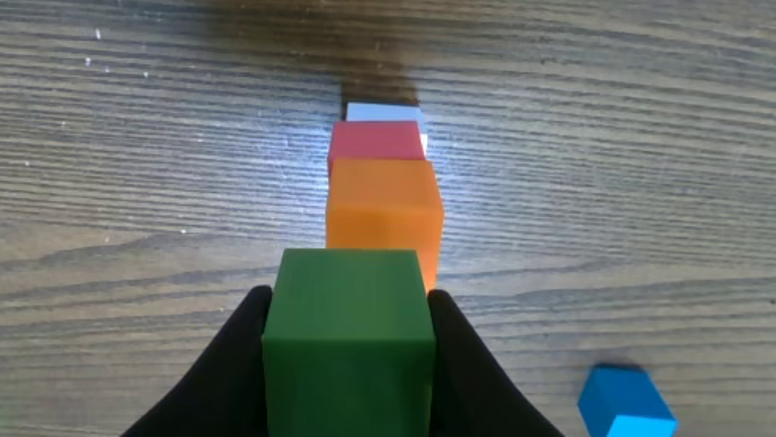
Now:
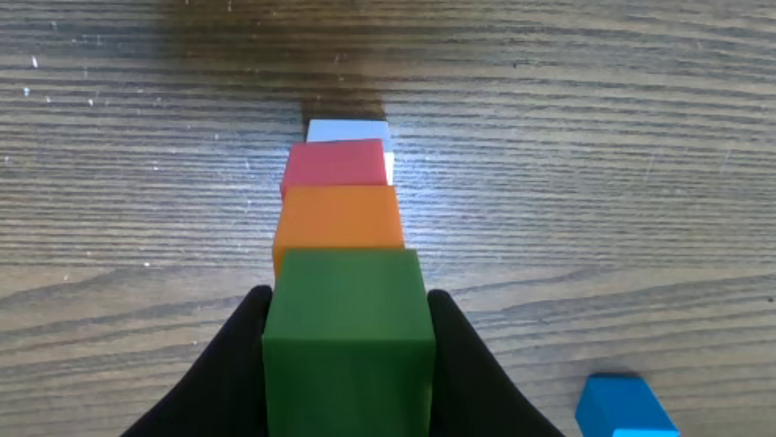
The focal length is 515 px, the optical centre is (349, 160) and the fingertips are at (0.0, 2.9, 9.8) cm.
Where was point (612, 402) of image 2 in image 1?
[615, 392]
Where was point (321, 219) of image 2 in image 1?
[362, 194]
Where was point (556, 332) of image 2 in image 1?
[565, 321]
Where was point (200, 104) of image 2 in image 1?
[246, 82]
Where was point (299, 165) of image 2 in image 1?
[342, 140]
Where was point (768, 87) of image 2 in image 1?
out of view
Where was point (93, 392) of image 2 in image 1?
[121, 351]
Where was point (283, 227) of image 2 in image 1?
[328, 198]
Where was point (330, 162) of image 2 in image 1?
[370, 142]
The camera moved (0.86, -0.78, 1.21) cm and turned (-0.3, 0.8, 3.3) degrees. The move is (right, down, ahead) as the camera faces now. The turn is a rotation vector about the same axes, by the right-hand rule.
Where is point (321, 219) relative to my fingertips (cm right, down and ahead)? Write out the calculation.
Match in image 1: (362, 194)
Lens distortion: small
Without the rotation = (362, 194) rotated by (0.3, -0.8, -3.3) degrees = (357, 191)
Disparity in x = 357 - 321 = 36 px
Pixels from centre = 357 - 349 = 8 px
Depth = (focal length × move right - pixels from centre × move ahead) / disparity = (515 × 0.86 - 8 × 1.21) / 36 = (442.9 - 9.68) / 36 = 433.22 / 36 = 12.0 cm
Right of the camera = (x - centre x) × depth / focal length = (321 - 349) × 12.0 / 515 = -0.7 cm
Down from the camera = (y - centre y) × depth / focal length = (219 - 160) × 12.0 / 515 = 1.4 cm
From the fingertips = (right, down, depth) - fingertips = (-0.7, 1.4, 12.0) - (0.0, 2.9, 9.8) = (-0.7, -1.5, 2.2) cm
Between the fingers? no
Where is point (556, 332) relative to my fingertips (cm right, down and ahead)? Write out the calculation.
Match in image 1: (565, 321)
Lens distortion: small
Without the rotation = (565, 321) rotated by (0.3, -0.8, -3.3) degrees = (565, 305)
Disparity in y = 305 - 332 = -27 px
Pixels from centre = 305 - 160 = 145 px
Depth = (focal length × move down - pixels from centre × move ahead) / disparity = (515 × (-0.78) - 145 × 1.21) / (-27) = (-401.7 - 175.45) / (-27) = -577.15 / (-27) = 21.4 cm
Right of the camera = (x - centre x) × depth / focal length = (556 - 349) × 21.4 / 515 = 8.6 cm
Down from the camera = (y - centre y) × depth / focal length = (332 - 160) × 21.4 / 515 = 7.1 cm
From the fingertips = (right, down, depth) - fingertips = (8.6, 7.1, 21.4) - (0.0, 2.9, 9.8) = (8.6, 4.2, 11.6) cm
Between the fingers? no
